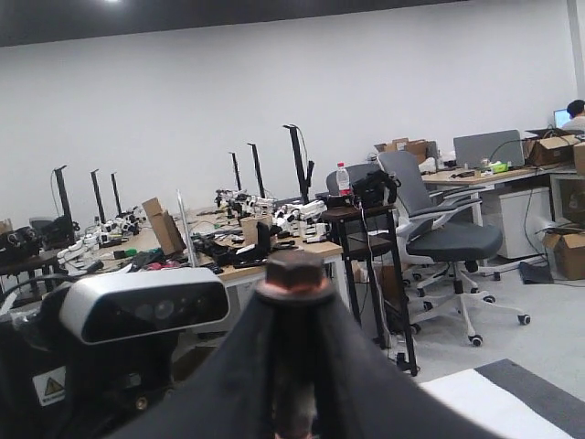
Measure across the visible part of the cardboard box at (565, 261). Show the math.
Real span ≈ 27.1 cm
Edge pixels: (563, 235), (567, 278)
Span in the image = √((567 − 563)² + (278 − 235)²) = 43 px
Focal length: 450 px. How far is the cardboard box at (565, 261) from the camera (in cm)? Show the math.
Depth = focal length × real span ÷ span in the image = 450 × 27.1 ÷ 43 = 283.6 cm
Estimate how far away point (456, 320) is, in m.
2.60
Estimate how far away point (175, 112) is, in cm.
407.1
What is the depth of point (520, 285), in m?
2.94
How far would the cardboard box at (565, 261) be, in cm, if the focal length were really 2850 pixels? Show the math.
Depth = focal length × real span ÷ span in the image = 2850 × 27.1 ÷ 43 = 1796.2 cm
